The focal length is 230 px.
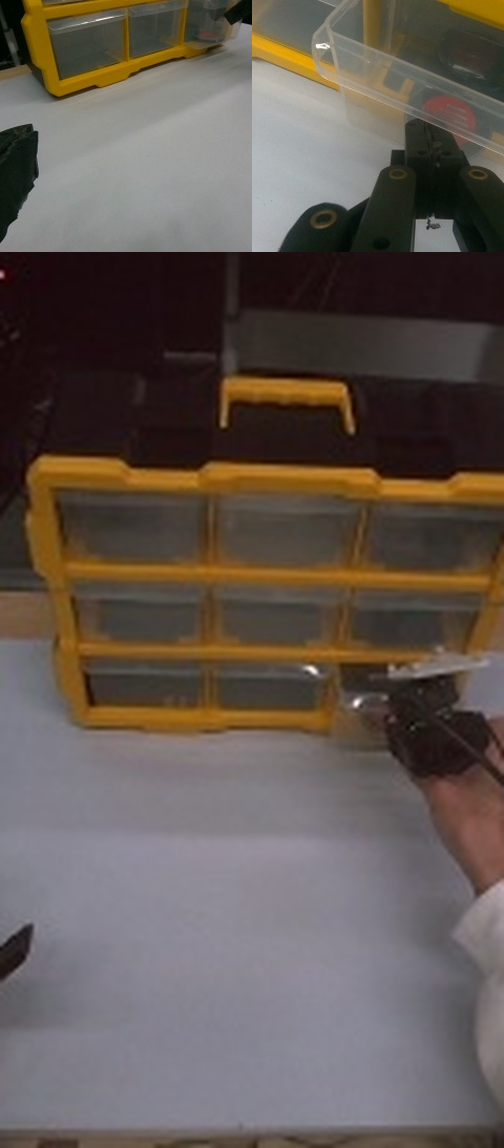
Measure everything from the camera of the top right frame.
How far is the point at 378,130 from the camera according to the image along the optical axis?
0.578 feet

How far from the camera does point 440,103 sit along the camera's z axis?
75 mm

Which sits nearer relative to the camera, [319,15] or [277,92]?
[319,15]

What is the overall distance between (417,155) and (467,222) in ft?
0.085

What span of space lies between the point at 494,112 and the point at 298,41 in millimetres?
155

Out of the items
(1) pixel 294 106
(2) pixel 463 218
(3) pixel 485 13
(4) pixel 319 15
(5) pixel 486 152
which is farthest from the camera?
(1) pixel 294 106

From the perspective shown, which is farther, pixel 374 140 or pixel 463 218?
pixel 374 140

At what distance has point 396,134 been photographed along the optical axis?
0.525ft

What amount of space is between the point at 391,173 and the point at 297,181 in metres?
0.116

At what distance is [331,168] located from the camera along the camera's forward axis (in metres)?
0.173

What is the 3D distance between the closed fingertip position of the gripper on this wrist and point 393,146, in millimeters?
70

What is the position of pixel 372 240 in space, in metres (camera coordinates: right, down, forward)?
(-0.001, 0.024, 0.047)

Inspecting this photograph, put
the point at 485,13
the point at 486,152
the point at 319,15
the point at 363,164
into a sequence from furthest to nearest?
the point at 363,164, the point at 319,15, the point at 486,152, the point at 485,13

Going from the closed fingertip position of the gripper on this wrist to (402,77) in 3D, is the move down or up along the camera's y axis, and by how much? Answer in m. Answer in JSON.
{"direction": "up", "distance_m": 0.022}

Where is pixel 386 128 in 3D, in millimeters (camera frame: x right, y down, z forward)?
(7, 2, 157)

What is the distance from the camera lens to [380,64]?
74 millimetres

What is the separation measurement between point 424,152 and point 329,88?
0.143 m

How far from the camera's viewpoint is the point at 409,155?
7.8cm

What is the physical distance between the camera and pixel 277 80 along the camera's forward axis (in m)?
0.205

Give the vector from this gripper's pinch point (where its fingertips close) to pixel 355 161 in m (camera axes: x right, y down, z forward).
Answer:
(-0.037, 0.020, 0.064)

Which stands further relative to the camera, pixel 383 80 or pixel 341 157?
pixel 341 157

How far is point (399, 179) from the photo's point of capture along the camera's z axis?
0.227ft

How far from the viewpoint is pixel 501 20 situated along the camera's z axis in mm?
87

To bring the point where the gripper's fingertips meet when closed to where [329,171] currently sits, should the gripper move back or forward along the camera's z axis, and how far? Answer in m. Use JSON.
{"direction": "forward", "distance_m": 0.061}

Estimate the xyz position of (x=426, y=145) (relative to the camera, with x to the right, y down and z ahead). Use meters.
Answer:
(0.018, 0.007, 0.083)

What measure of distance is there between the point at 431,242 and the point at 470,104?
117 millimetres

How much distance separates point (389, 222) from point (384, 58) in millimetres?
48
